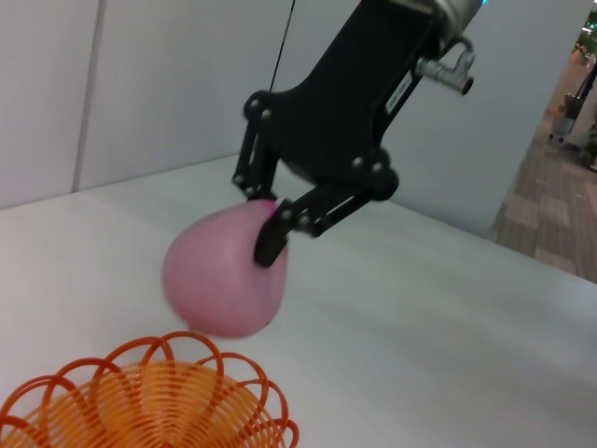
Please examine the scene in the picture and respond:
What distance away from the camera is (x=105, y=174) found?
1.982ft

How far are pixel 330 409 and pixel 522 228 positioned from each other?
2578 mm

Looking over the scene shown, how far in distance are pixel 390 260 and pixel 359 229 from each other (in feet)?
0.26

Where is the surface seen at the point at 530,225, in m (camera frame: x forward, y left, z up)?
(2.800, -1.162, 0.007)

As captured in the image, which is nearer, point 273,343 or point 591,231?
point 273,343

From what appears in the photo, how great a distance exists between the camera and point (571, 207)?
3.36 meters

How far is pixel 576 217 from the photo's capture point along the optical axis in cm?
318.1

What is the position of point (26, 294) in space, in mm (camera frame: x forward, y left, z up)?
(399, 185, -47)

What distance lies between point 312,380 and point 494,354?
0.20 m

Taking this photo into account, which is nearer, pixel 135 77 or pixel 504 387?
pixel 504 387

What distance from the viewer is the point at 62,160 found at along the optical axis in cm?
53.9

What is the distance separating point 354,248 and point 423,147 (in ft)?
0.87

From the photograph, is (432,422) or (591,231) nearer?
(432,422)

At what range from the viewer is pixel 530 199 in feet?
10.81

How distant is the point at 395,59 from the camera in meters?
0.26

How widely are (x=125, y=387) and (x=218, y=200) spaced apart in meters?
0.38

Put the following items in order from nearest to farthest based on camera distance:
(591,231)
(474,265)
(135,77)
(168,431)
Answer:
1. (168,431)
2. (135,77)
3. (474,265)
4. (591,231)

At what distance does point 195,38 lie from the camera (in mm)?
647

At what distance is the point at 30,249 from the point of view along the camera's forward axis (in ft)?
1.49

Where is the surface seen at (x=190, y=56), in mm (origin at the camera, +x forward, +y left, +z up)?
(653, 116, 195)

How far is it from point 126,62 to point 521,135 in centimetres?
52.9

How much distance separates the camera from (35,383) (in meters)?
0.27

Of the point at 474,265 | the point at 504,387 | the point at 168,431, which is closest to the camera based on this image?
the point at 168,431
